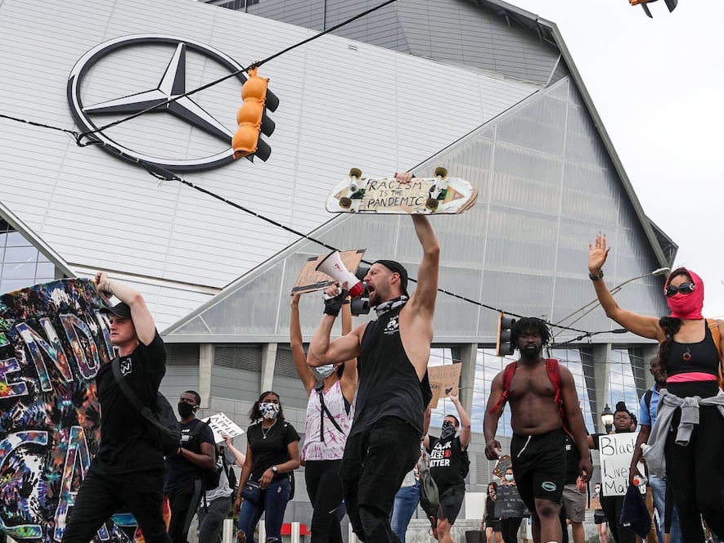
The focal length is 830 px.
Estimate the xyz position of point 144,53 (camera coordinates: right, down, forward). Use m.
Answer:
(-8.37, -8.41, 33.39)

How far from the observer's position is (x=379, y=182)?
13.9ft

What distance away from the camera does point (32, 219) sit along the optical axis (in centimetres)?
2947

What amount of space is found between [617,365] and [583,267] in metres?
5.47

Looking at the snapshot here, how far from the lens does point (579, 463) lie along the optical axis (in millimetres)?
6747

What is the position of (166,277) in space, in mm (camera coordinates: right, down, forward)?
(-6730, 238, 29357)

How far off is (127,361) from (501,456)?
414cm

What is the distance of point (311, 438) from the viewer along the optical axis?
6.10 metres

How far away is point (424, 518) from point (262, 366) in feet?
25.2

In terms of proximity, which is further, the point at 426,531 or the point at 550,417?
the point at 426,531

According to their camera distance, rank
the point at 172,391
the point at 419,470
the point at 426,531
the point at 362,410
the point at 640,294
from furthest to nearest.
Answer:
the point at 640,294, the point at 172,391, the point at 426,531, the point at 419,470, the point at 362,410

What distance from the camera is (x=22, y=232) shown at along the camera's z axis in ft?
95.8

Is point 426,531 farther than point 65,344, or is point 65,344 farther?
point 426,531

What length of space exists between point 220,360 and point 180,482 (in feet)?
70.9

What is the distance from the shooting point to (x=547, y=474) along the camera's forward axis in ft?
19.0

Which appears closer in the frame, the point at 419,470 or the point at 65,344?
the point at 65,344

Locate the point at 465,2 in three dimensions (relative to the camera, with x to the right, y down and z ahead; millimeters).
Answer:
(5249, -13574, 42373)

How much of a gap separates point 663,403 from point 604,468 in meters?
5.37

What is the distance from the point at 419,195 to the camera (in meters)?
4.06

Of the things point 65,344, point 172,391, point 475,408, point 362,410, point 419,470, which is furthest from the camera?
point 475,408

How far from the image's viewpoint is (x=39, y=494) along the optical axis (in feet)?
18.3

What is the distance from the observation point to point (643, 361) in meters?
39.4

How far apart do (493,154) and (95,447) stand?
1231 inches
